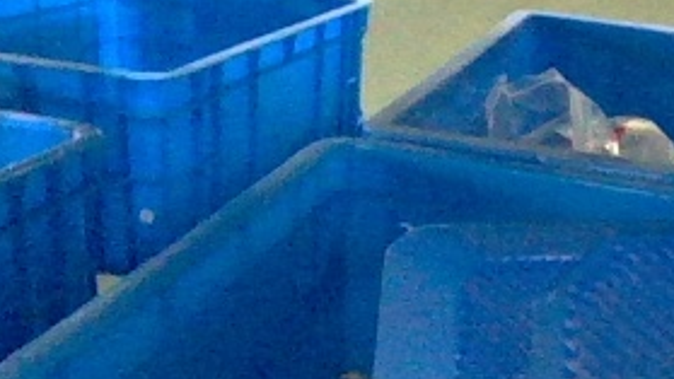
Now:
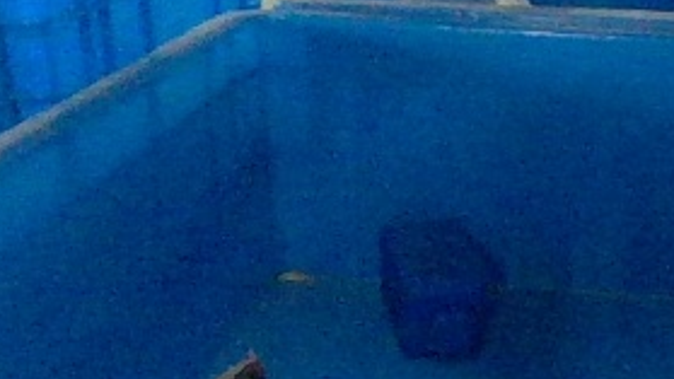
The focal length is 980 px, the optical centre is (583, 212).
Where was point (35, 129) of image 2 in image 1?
[136, 285]
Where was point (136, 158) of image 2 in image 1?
[223, 296]
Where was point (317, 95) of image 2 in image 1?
[393, 222]
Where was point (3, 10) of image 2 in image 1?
[128, 104]
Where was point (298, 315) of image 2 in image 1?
out of view
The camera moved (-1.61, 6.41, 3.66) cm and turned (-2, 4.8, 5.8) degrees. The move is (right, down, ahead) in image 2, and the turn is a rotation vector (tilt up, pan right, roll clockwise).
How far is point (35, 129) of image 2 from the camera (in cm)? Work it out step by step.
Match in image 1: (136, 285)
Lens distortion: small
Corrected for the turn = (136, 285) rotated by (2, -4.8, -5.8) degrees = (43, 304)
Disparity in y = 304 - 129 = 175 px
Pixels from centre = 304 - 212 = 92 px
Depth = (focal length · move down - pixels from centre · move ahead) / disparity = (980 · 6.41 - 92 · 3.66) / 175 = (6281.8 - 336.72) / 175 = 5945.08 / 175 = 34.0 cm
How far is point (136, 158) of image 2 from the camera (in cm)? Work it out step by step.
Match in image 1: (223, 296)
Lens distortion: small
Corrected for the turn = (223, 296) rotated by (2, -4.8, -5.8) degrees = (137, 305)
Disparity in y = 305 - 158 = 147 px
Pixels from centre = 305 - 212 = 93 px
Depth = (focal length · move down - pixels from centre · move ahead) / disparity = (980 · 6.41 - 93 · 3.66) / 147 = (6281.8 - 340.38) / 147 = 5941.42 / 147 = 40.4 cm
